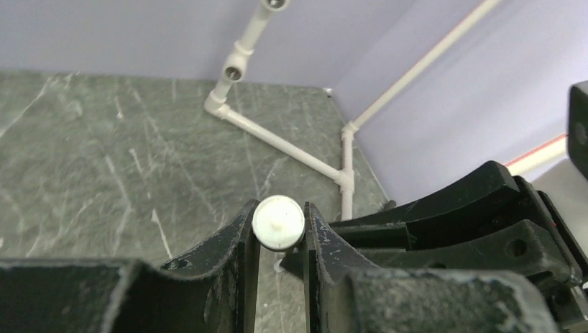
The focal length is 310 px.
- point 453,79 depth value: 0.754 meters
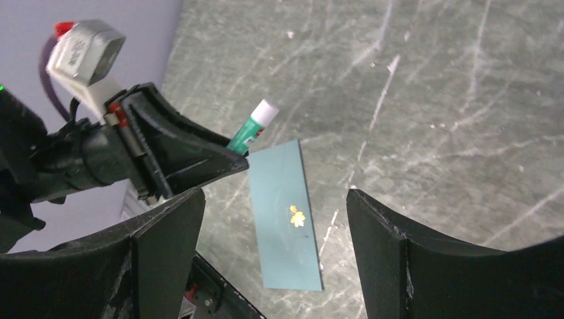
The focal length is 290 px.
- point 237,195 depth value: 0.508 meters
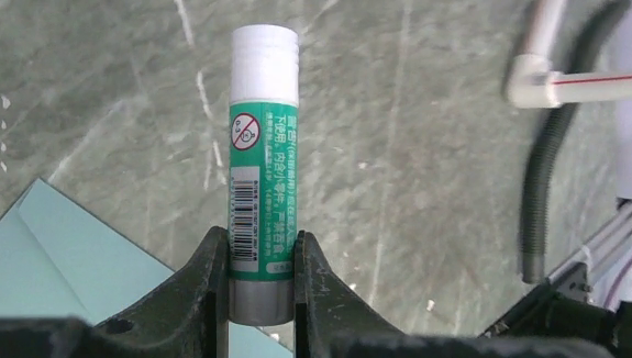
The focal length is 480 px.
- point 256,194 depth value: 0.124 meters
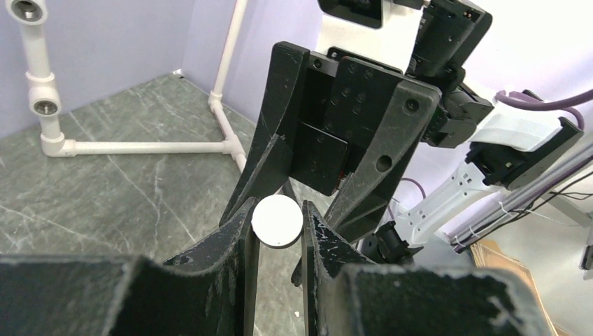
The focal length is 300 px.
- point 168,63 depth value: 0.877 meters
